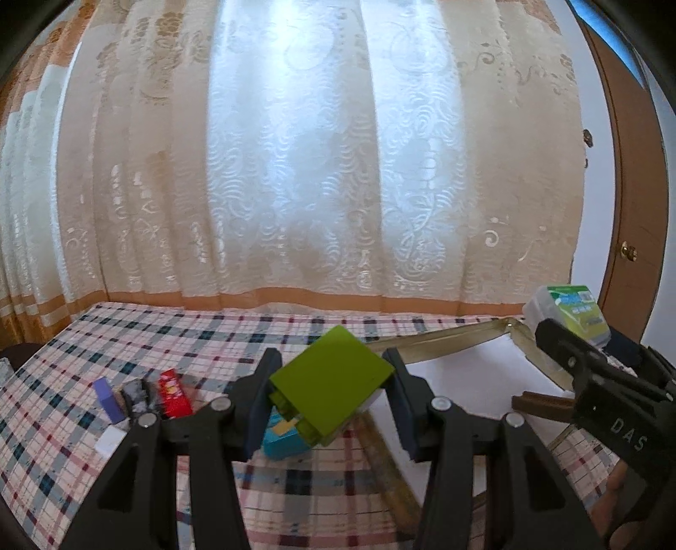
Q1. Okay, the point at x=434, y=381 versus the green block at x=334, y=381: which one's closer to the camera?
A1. the green block at x=334, y=381

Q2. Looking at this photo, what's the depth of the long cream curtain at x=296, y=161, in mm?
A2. 370 mm

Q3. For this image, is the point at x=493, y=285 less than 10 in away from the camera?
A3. no

